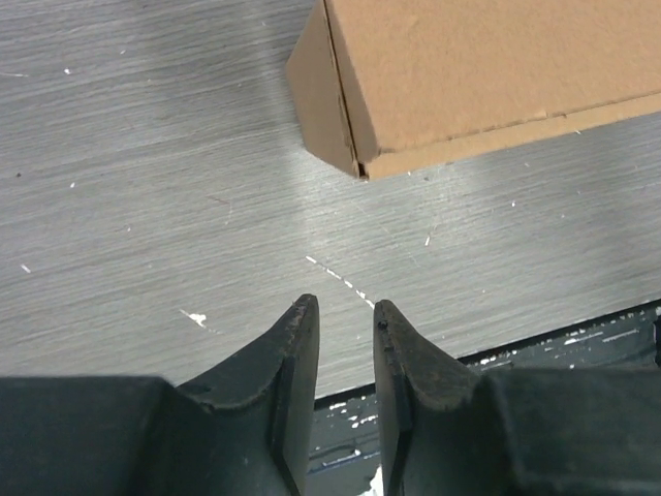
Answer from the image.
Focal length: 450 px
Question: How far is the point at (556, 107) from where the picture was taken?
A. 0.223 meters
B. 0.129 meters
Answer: B.

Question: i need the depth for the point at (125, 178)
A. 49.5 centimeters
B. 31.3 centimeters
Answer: B.

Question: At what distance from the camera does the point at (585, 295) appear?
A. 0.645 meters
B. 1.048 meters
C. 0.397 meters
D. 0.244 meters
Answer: C.

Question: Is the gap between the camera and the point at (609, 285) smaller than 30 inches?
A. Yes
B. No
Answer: A.

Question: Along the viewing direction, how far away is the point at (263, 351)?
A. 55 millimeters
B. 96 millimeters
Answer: B.

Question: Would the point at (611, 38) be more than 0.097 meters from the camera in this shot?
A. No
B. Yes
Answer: B.

